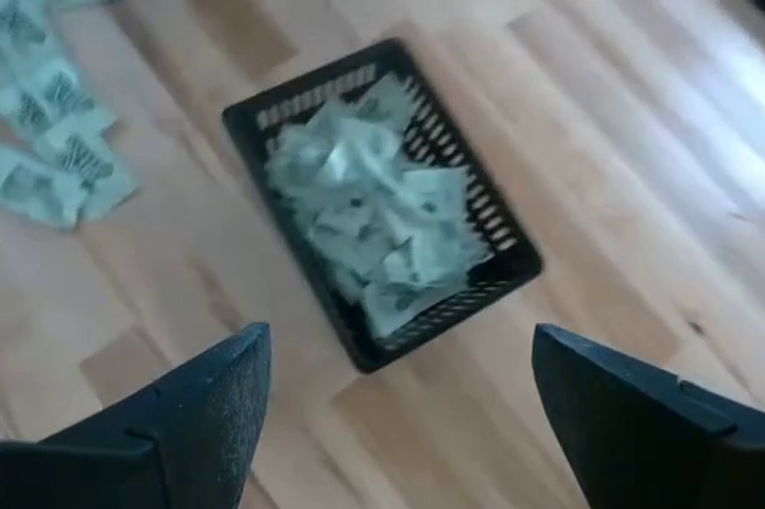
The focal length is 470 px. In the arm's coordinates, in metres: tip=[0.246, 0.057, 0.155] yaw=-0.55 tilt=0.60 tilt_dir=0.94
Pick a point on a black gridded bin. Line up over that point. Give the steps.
Black gridded bin: at (287, 105)
Going straight down, the gripper lands at: (373, 357)
Gap right in the picture ≈ -0.047 m
Gap up in the picture ≈ 0.133 m
Picture right, in the arm's axes = (cos(yaw), sin(yaw)) = (cos(-0.55), sin(-0.55)) = (0.853, -0.523)
Picture up, in the arm's axes = (-sin(yaw), cos(yaw)) = (0.523, 0.853)
Move = gap right × picture right + gap up × picture up = -0.047 × (0.853, -0.523) + 0.133 × (0.523, 0.853) = (0.029, 0.138) m
New position = tip + move = (0.246, 0.057) + (0.029, 0.138) = (0.275, 0.195) m
Length of the move = √(0.029² + 0.138²) = 0.141 m
Lined up before the move (within 0.02 m)? 0.141 ≥ 0.02, so no
